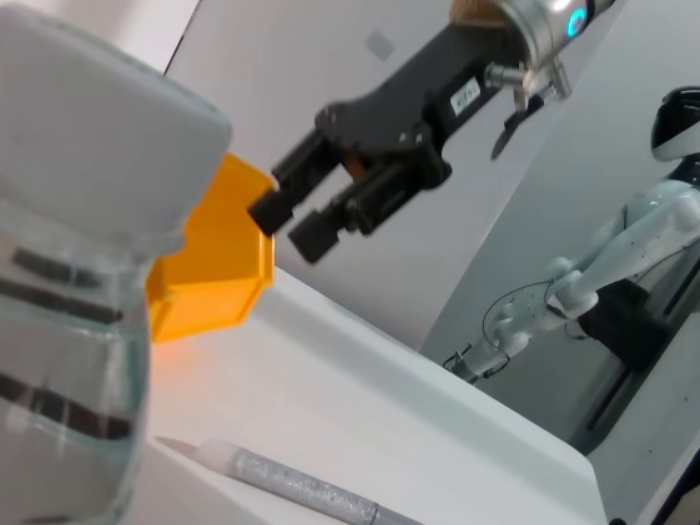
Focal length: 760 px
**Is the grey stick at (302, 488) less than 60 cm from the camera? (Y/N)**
Y

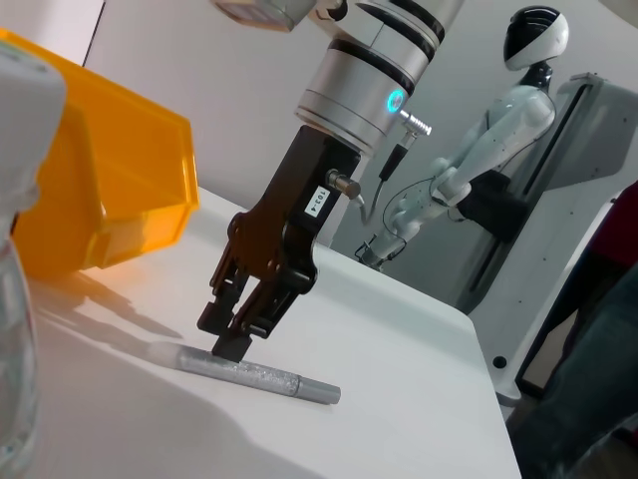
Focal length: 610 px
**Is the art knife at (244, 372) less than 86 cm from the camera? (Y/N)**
Y

